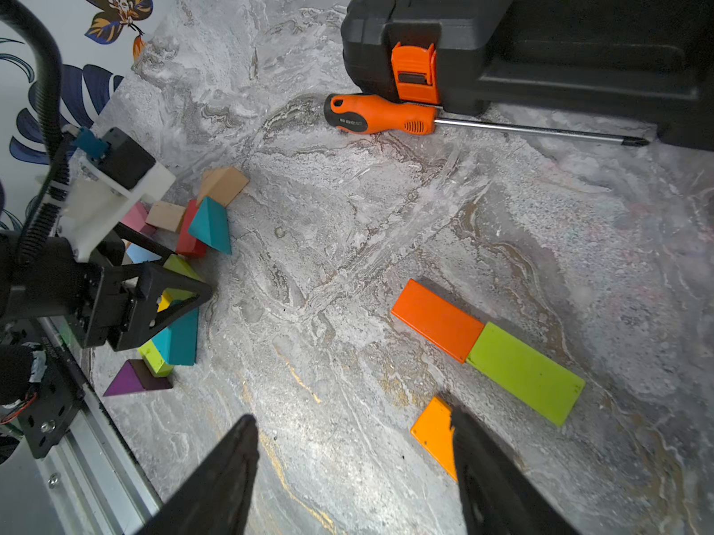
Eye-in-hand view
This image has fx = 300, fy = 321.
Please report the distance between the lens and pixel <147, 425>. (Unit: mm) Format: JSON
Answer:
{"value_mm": 295}
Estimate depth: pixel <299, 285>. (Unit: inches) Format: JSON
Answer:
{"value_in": 11}
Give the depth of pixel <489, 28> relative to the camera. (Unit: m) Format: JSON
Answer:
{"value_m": 0.20}
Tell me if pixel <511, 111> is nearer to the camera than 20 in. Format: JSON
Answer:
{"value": true}
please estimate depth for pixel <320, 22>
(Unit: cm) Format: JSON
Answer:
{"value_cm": 37}
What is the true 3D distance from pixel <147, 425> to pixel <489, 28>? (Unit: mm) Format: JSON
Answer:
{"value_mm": 425}
